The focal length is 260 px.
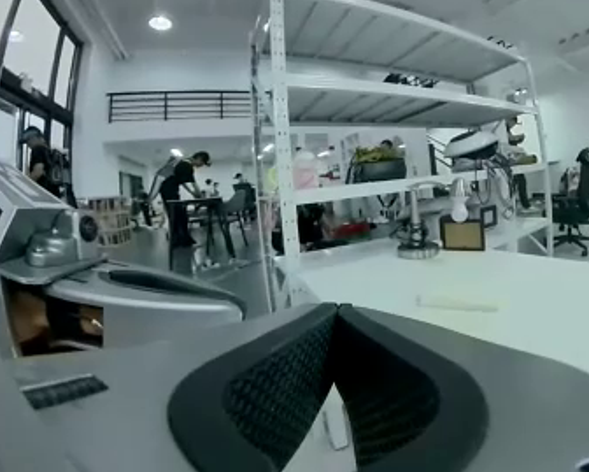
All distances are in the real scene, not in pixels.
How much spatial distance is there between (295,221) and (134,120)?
683.5 cm

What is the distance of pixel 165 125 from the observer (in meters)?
5.91

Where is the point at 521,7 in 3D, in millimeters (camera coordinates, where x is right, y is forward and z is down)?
(2521, 1541, -2442)

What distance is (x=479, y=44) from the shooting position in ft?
3.53

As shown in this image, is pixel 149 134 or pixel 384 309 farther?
pixel 149 134

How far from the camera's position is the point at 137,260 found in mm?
3786

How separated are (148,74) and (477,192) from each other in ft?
24.14

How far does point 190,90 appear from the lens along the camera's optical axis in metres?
5.80

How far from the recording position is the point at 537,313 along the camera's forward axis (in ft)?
1.20

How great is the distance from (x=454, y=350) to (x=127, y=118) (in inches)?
299.47

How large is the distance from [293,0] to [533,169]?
1.80 metres

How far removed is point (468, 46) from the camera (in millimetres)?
1132

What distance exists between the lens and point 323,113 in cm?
131.3

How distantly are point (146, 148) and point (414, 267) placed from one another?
711.8 centimetres

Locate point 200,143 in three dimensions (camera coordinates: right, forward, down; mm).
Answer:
(-2360, 6144, -2170)

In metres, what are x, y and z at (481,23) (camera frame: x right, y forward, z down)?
(2.141, 1.916, -2.384)

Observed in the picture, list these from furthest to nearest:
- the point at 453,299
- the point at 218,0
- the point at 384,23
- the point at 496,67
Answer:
the point at 218,0 → the point at 496,67 → the point at 384,23 → the point at 453,299

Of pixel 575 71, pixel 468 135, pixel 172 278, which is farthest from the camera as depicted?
pixel 575 71

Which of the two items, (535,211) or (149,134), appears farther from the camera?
(149,134)

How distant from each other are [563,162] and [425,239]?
488.3 centimetres

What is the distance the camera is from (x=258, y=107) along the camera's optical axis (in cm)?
132.1

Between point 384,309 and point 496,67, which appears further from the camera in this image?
point 496,67

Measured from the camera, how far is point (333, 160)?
138.2 centimetres
